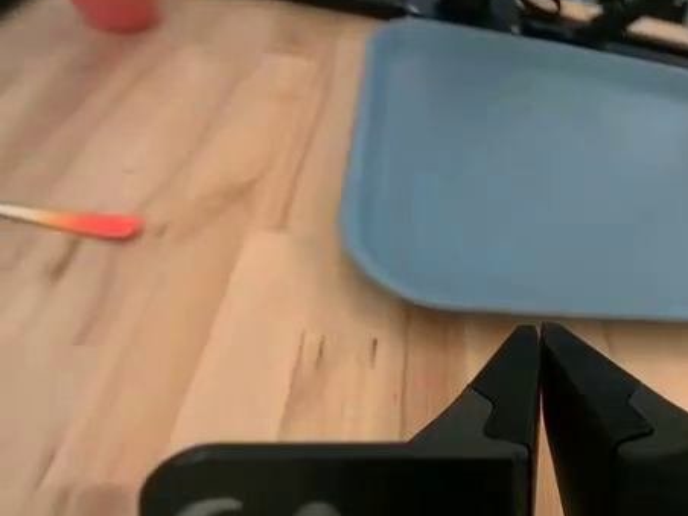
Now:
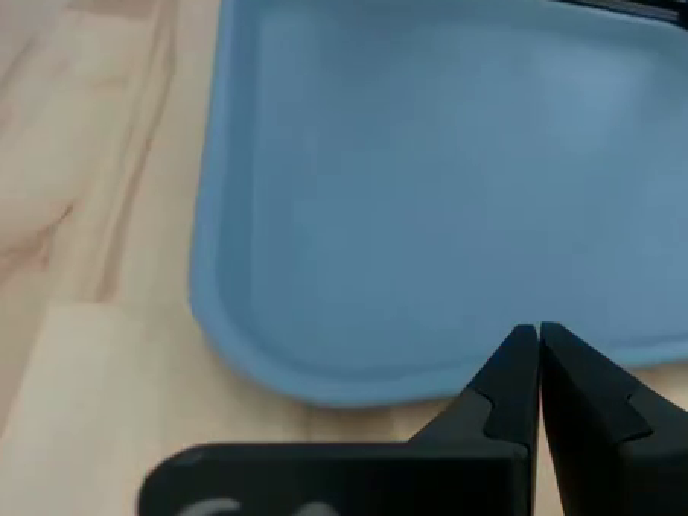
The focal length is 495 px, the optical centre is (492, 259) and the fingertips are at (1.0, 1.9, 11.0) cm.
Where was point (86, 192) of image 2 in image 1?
[272, 163]
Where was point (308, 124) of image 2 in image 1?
[423, 135]
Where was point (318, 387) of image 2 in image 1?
[419, 288]
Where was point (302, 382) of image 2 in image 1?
[408, 290]
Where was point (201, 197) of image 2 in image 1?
[347, 173]
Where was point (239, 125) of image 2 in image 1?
[375, 129]
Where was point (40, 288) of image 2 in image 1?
[242, 222]
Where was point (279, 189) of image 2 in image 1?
[399, 175]
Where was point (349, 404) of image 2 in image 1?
[437, 305]
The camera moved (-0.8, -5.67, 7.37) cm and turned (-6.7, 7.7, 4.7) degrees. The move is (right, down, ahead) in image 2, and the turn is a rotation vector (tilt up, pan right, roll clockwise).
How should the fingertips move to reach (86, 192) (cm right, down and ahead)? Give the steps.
Match in image 1: (272, 163)
Lens distortion: small
With the camera's turn undone = (272, 163) rotated by (6.7, -7.7, -4.7) degrees = (168, 115)
Parallax in x = 168 - 86 = 82 px
Pixels from centre = 168 - 492 = -324 px
Depth = (focal length * move right - pixels from centre * move ahead) / parallax = (495 * (-0.8) - (-324) * 7.37) / 82 = (-396 - (-2387.88)) / 82 = 1991.88 / 82 = 24.3 cm
Right of the camera ~ -20.2 cm
Down from the camera ~ -3.3 cm
Offset = (right, down, depth) - fingertips = (-20.2, -3.3, 24.3) - (1.0, 1.9, 11.0) = (-21.2, -5.2, 13.3) cm
Between the fingers? no
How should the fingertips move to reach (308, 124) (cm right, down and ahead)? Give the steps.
Match in image 1: (423, 135)
Lens distortion: small
With the camera's turn undone = (423, 135) rotated by (6.7, -7.7, -4.7) degrees = (336, 76)
Parallax in y = 76 - 124 = -48 px
Pixels from centre = 76 - 259 = -183 px
Depth = (focal length * move down - pixels from centre * move ahead) / parallax = (495 * (-5.67) - (-183) * 7.37) / (-48) = (-2806.65 - (-1348.71)) / (-48) = -1457.94 / (-48) = 30.4 cm
Right of the camera = (x - centre x) * depth / focal length = (308 - 492) * 30.4 / 495 = -11.3 cm
Down from the camera = (y - centre y) * depth / focal length = (124 - 259) * 30.4 / 495 = -8.3 cm
Offset = (right, down, depth) - fingertips = (-11.3, -8.3, 30.4) - (1.0, 1.9, 11.0) = (-12.3, -10.2, 19.4) cm
Between the fingers? no
